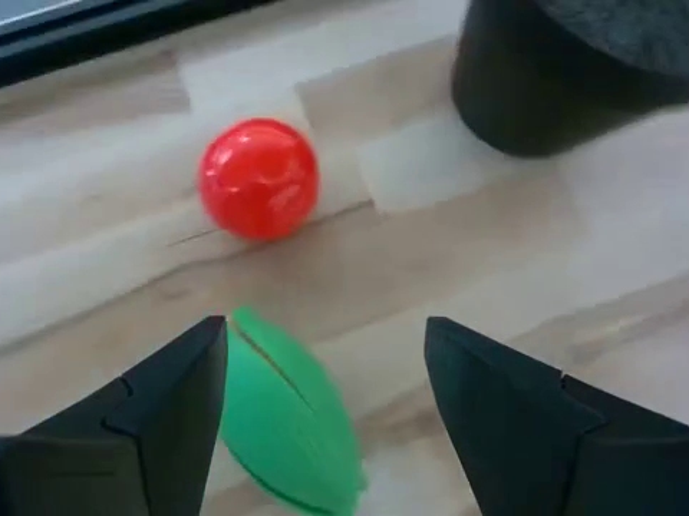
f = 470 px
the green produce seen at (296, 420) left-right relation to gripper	Left
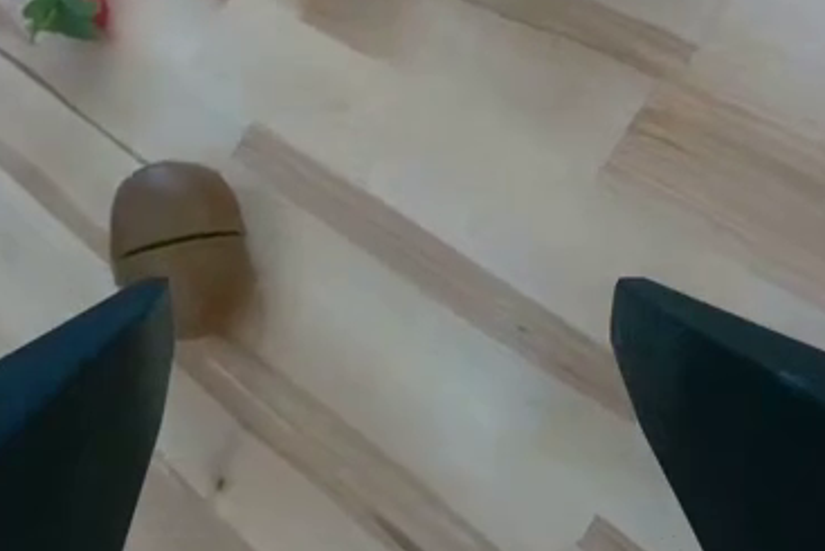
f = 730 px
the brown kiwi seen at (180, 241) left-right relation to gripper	Left
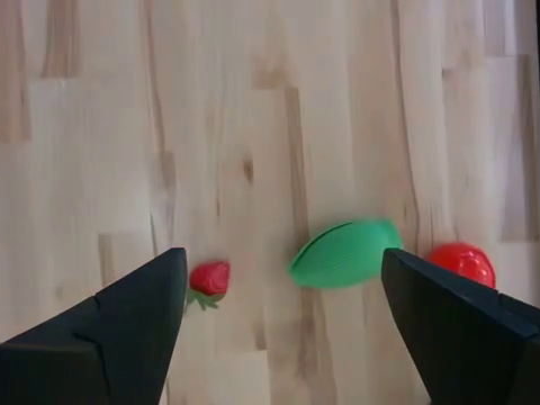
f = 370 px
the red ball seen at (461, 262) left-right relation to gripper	Right
